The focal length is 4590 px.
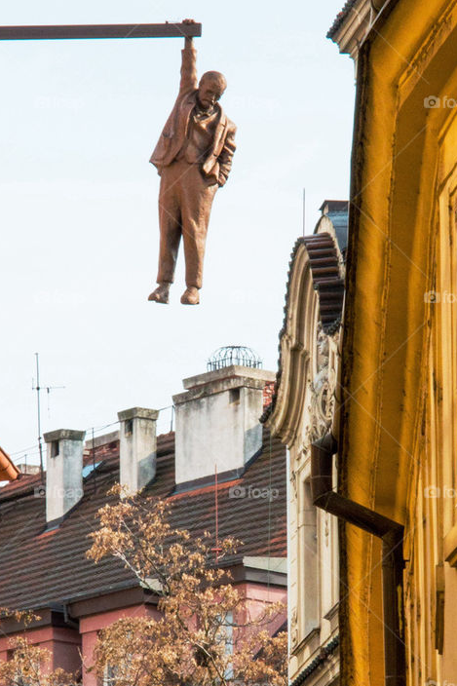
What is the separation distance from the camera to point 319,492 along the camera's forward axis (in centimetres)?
3213

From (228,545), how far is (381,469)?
4700cm

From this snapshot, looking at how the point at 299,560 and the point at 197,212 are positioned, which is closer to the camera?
the point at 197,212

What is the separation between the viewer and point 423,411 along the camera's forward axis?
25.5 meters

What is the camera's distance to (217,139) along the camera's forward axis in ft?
58.4

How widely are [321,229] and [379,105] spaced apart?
124 feet

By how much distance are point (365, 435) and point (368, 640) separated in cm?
719

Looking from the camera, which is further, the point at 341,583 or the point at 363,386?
the point at 341,583

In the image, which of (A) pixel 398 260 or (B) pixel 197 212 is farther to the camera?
(A) pixel 398 260

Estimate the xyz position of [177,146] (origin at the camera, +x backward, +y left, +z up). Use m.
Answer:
(-17.68, 0.19, 0.75)

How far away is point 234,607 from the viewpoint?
72.2 metres

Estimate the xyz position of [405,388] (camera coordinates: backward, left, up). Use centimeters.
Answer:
(-2706, -104, -27)

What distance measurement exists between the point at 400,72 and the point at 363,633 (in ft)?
49.4

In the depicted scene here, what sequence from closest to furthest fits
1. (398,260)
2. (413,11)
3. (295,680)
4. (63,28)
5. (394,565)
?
(63,28), (413,11), (398,260), (394,565), (295,680)

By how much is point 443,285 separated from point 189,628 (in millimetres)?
52364

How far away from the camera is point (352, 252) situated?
2468cm

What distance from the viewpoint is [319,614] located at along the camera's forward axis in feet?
203

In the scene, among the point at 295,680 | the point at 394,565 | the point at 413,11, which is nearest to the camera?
the point at 413,11

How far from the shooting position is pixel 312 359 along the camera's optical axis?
59663mm

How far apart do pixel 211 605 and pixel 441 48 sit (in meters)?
51.9

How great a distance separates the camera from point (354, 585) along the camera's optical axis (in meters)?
34.4

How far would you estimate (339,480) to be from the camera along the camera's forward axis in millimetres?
31675

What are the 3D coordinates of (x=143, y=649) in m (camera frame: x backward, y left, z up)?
(-71.06, 1.31, -4.74)
